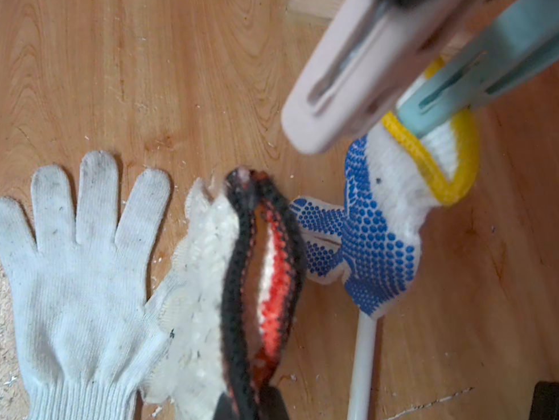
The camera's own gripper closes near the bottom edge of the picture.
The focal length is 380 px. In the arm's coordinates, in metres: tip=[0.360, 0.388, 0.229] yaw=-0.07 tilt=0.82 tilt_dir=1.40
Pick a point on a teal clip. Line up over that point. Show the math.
Teal clip: pixel (524, 36)
Where the gripper would land: (219, 365)
Offset right in the picture ≈ 0.070 m
Offset up in the picture ≈ 0.088 m
Picture right, in the arm's axes = (cos(yaw), sin(yaw)) = (cos(-0.07), sin(-0.07)) = (0.998, -0.070)
Picture up, in the arm's axes = (-sin(yaw), cos(yaw)) = (0.070, 0.998)
Move = offset right * picture right + offset up * picture up = 0.070 * (0.998, -0.070) + 0.088 * (0.070, 0.998) = (0.076, 0.083) m
Target = tip + move = (0.360, 0.388) + (0.076, 0.083) = (0.436, 0.471) m
Length of the move = sqrt(0.076^2 + 0.083^2) = 0.113 m
Already lined up (within 0.02 m)? 0.113 >= 0.02, so no
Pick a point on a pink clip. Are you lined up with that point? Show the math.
Pink clip: pixel (350, 76)
Where the gripper would land: (219, 365)
Offset right in the picture ≈ 0.009 m
Offset up in the picture ≈ 0.054 m
Picture right, in the arm's axes = (cos(yaw), sin(yaw)) = (cos(-0.07), sin(-0.07)) = (0.998, -0.070)
Picture up, in the arm's axes = (-sin(yaw), cos(yaw)) = (0.070, 0.998)
Move = offset right * picture right + offset up * picture up = 0.009 * (0.998, -0.070) + 0.054 * (0.070, 0.998) = (0.013, 0.053) m
Target = tip + move = (0.360, 0.388) + (0.013, 0.053) = (0.373, 0.441) m
Length of the move = sqrt(0.013^2 + 0.053^2) = 0.055 m
Lined up (within 0.02 m)? 0.055 >= 0.02, so no
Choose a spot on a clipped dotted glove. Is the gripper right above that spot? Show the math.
Clipped dotted glove: pixel (370, 232)
Where the gripper would land: (219, 365)
Offset right in the picture ≈ 0.053 m
Offset up in the picture ≈ 0.055 m
Picture right, in the arm's axes = (cos(yaw), sin(yaw)) = (cos(-0.07), sin(-0.07)) = (0.998, -0.070)
Picture up, in the arm's axes = (-sin(yaw), cos(yaw)) = (0.070, 0.998)
Move = offset right * picture right + offset up * picture up = 0.053 * (0.998, -0.070) + 0.055 * (0.070, 0.998) = (0.057, 0.051) m
Target = tip + move = (0.360, 0.388) + (0.057, 0.051) = (0.417, 0.439) m
Length of the move = sqrt(0.057^2 + 0.051^2) = 0.076 m
Lined up (within 0.02 m)? 0.076 >= 0.02, so no
